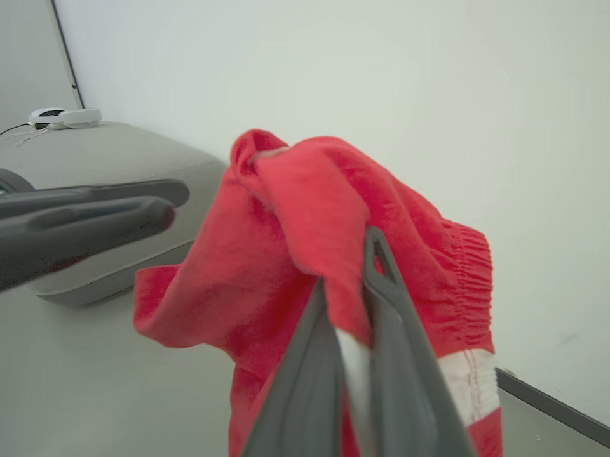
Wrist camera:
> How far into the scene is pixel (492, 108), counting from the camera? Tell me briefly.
Roughly 0.322 meters from the viewpoint.
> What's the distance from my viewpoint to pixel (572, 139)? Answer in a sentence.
I'd estimate 0.285 meters.
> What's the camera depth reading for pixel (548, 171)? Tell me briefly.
Estimated at 0.310 meters.
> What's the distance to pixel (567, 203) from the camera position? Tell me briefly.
0.309 meters from the camera.
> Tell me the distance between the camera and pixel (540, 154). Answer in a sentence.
I'd say 0.308 meters.
